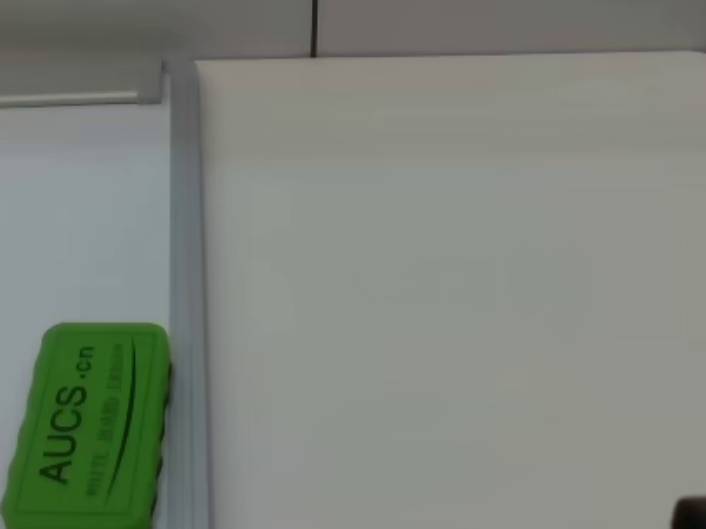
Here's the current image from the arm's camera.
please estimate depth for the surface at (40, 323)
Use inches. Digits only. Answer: 19.7
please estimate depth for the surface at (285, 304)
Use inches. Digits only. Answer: 20.4
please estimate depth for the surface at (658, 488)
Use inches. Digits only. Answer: 17.9
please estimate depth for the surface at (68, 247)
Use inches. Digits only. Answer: 21.1
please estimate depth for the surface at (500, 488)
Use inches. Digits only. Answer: 17.8
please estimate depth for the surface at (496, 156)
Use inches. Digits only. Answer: 23.9
